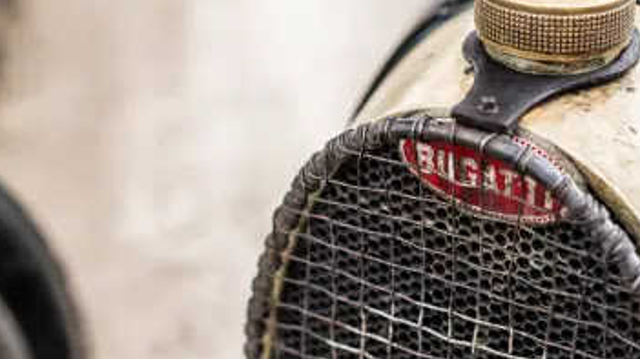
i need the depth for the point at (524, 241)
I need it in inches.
Approx. 32 inches

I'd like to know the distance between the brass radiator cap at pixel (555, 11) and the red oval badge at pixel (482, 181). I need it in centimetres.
Approx. 9 centimetres

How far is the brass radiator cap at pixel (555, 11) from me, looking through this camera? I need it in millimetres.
Approx. 785 millimetres

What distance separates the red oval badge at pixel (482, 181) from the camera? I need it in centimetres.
Approx. 80 centimetres

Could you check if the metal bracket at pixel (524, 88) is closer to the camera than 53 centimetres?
Nope

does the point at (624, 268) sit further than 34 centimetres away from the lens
Yep

